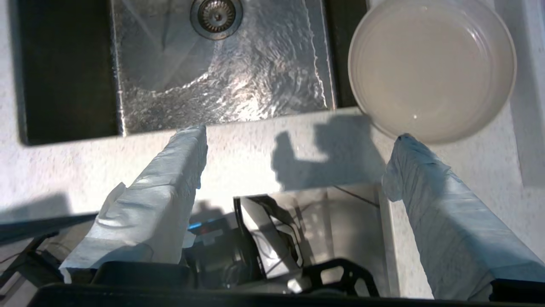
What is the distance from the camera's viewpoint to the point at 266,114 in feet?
1.885

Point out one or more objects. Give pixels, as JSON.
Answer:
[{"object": "white plate", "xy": [432, 68]}]
